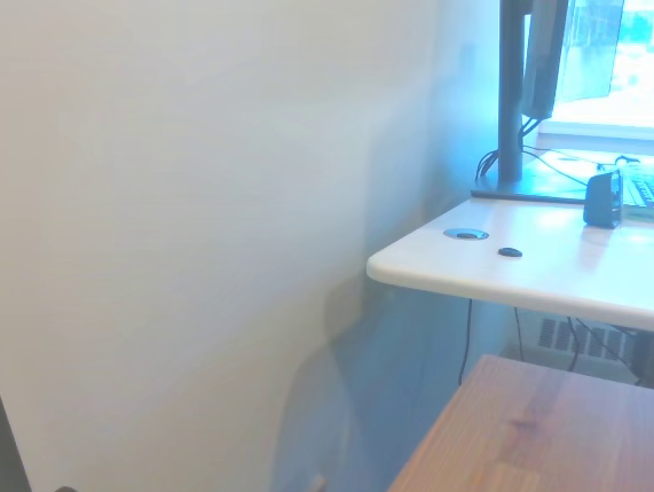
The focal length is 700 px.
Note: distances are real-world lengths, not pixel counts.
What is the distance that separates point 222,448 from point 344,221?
0.38 meters

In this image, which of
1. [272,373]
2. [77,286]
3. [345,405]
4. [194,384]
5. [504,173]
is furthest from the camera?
[504,173]

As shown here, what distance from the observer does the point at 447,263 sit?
95.2 cm

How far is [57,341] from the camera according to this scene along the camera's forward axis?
1.868 feet

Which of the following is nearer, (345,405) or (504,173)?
(345,405)

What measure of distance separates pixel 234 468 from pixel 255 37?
50.1 cm

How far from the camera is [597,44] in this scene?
1905mm

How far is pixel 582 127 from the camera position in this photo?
2.61 meters

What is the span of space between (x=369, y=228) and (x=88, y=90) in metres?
0.63

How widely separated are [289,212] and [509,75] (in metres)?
0.79

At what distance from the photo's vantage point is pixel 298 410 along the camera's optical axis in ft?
3.23

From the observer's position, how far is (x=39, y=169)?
529 mm

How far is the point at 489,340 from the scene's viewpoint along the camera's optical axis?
1926 mm

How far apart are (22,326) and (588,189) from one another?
0.98 m

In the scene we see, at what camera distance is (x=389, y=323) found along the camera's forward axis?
1.28m

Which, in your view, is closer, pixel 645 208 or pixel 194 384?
pixel 194 384

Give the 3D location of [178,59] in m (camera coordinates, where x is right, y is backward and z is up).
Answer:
(-0.137, -0.653, 0.173)

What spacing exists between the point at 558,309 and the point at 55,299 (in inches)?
21.82

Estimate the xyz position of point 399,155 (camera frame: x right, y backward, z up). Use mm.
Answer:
(124, -1205, 156)

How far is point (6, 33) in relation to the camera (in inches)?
19.23

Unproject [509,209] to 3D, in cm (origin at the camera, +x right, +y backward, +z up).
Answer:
(33.6, -130.0, 6.8)

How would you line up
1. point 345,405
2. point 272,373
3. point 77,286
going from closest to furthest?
point 77,286, point 272,373, point 345,405

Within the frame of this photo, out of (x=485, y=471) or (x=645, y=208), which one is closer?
(x=485, y=471)
